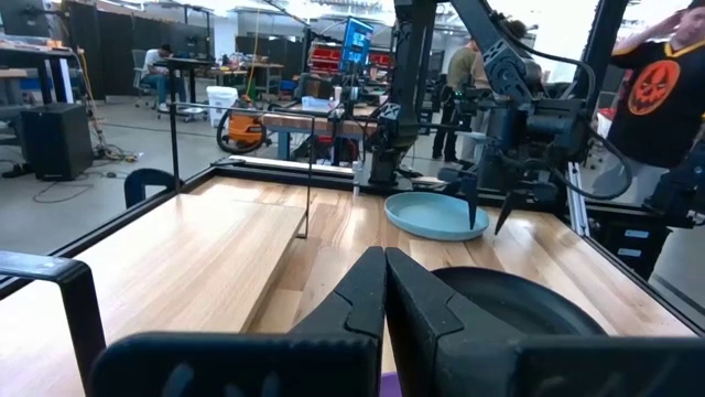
Q: left or right to line up w/ the black plate @ (518, 310)?
A: right
Q: how far is the black plate @ (518, 310) in front of gripper along the direction its pointing
A: approx. 24.4 centimeters
